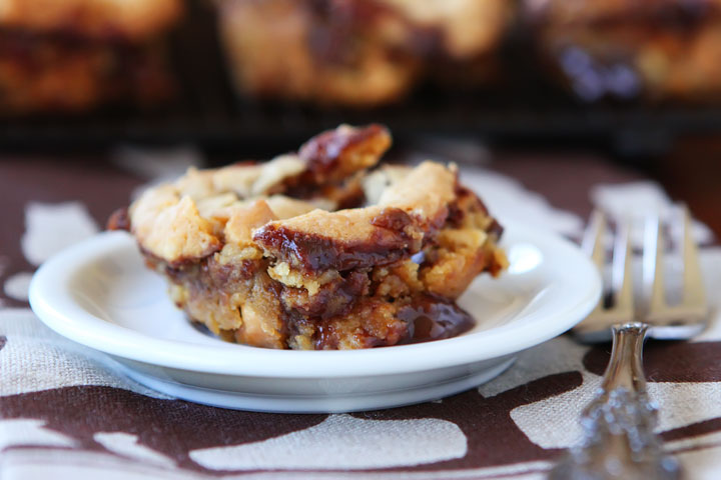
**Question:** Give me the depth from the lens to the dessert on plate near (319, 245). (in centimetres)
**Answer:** Maybe 29.7 centimetres.

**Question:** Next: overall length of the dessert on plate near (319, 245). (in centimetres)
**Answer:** Roughly 9.3 centimetres at its longest.

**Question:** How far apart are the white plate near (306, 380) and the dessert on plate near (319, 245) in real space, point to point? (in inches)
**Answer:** I'd say 1.2 inches.

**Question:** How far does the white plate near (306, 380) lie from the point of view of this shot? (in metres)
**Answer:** Around 0.287 metres.

